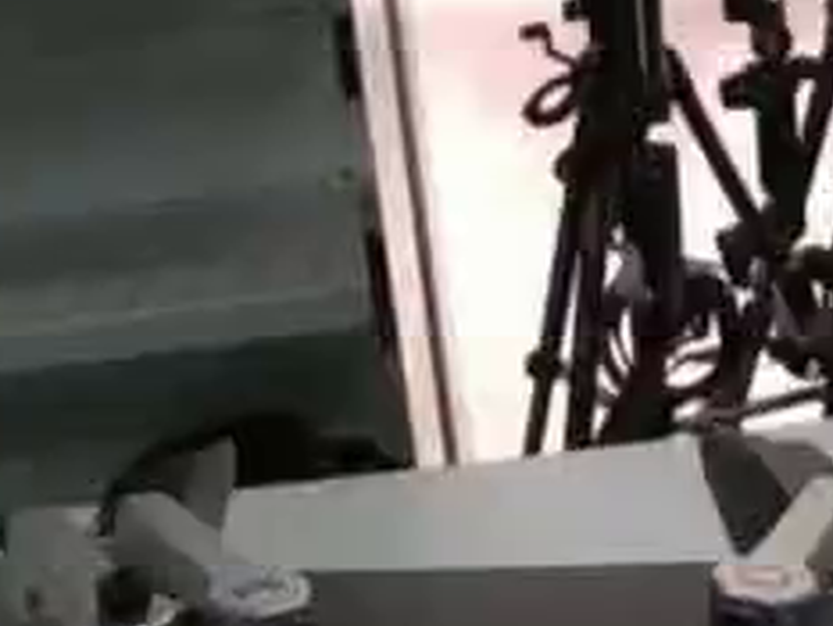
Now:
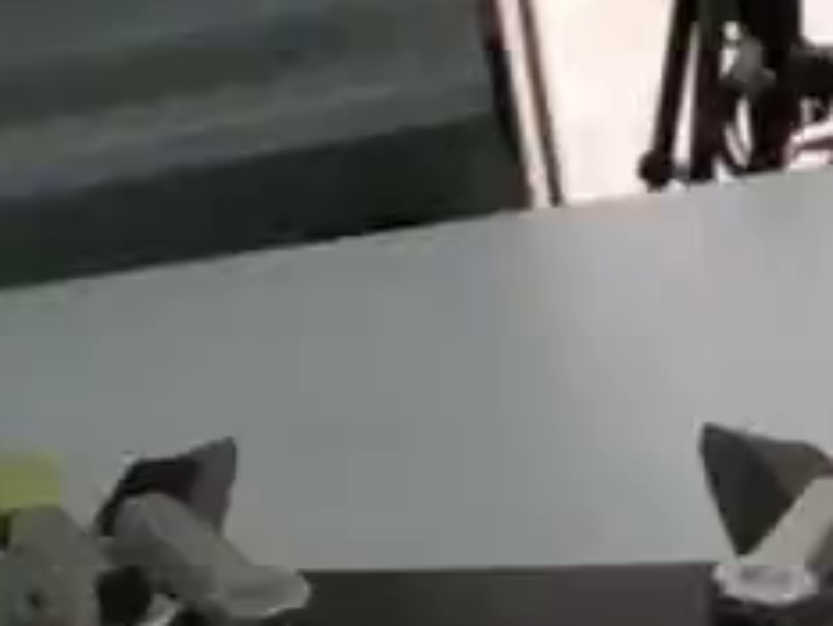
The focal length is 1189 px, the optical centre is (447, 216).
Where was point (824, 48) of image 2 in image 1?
[704, 264]
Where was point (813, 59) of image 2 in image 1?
[693, 275]
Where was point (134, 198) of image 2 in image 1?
[7, 378]
